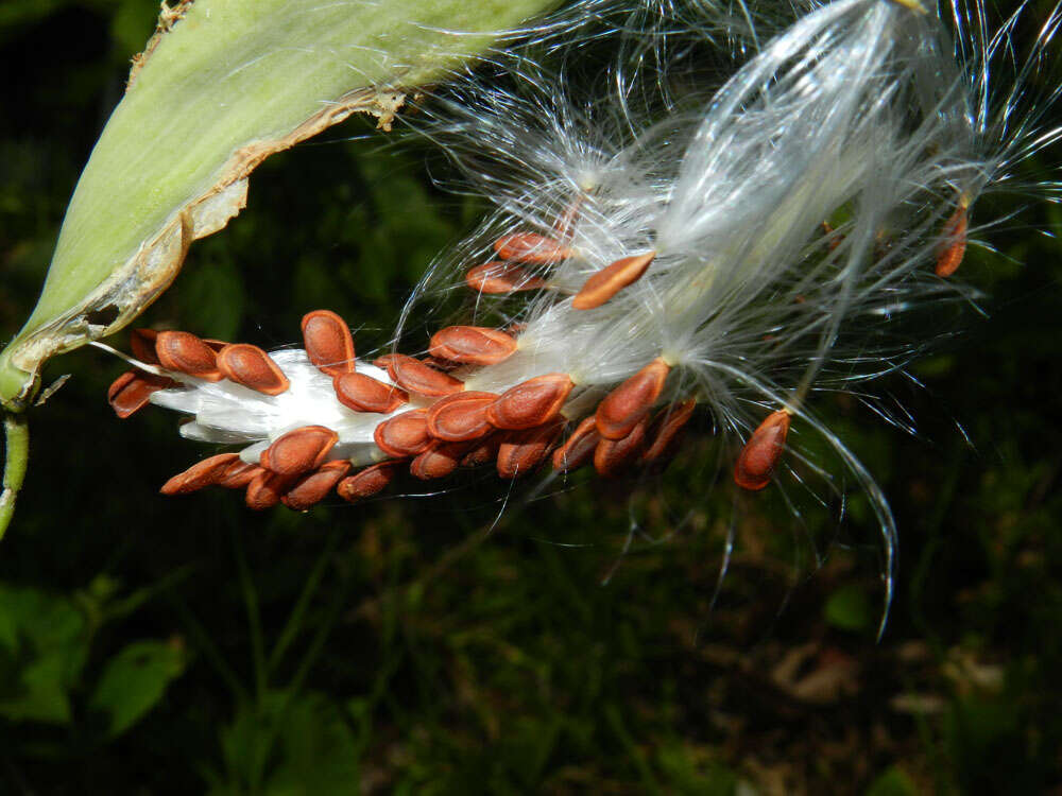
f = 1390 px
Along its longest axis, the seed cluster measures 74 mm.
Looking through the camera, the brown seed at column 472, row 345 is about 121 mm away.
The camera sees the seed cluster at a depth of 121 mm.
